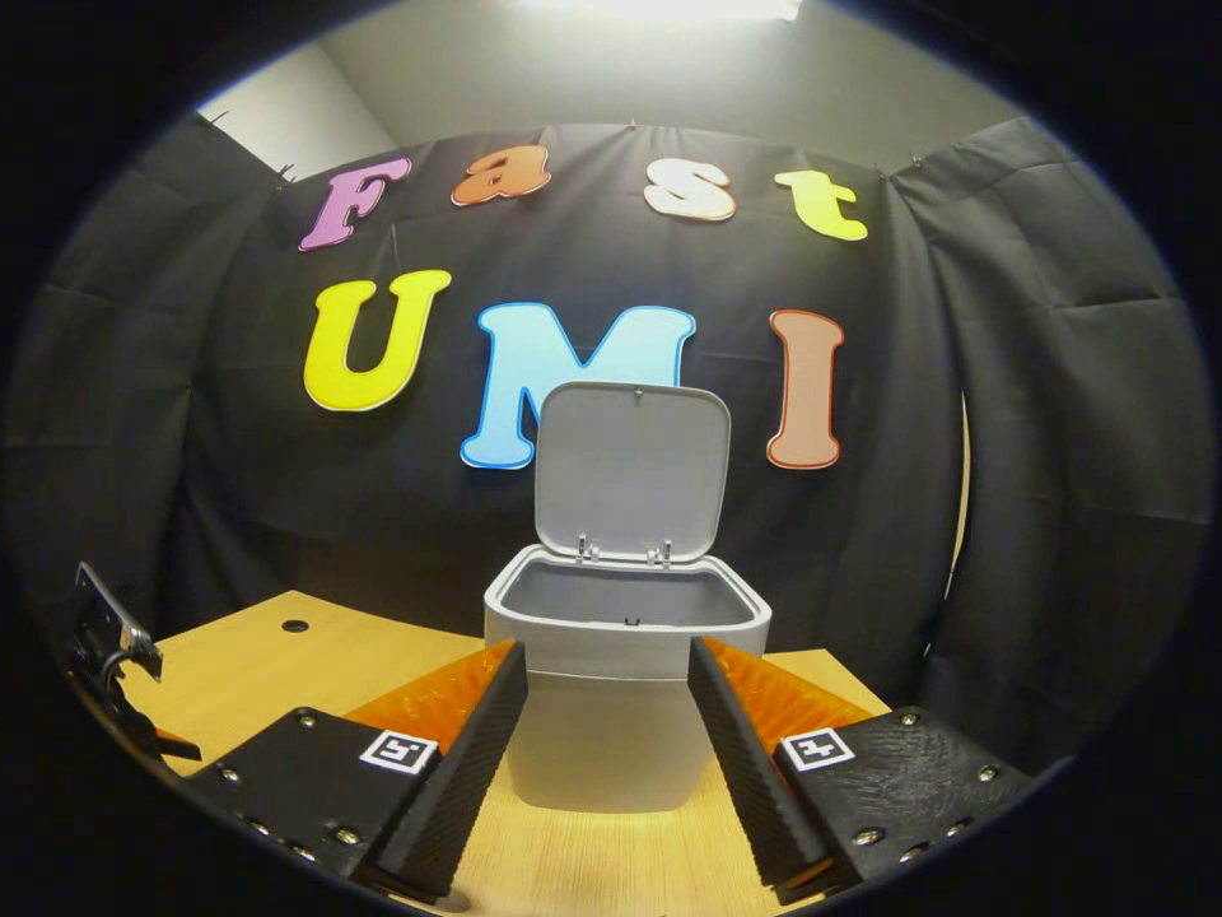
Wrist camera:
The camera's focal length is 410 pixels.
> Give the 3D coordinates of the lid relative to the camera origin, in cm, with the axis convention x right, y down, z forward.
2.1, -3.5, 38.5
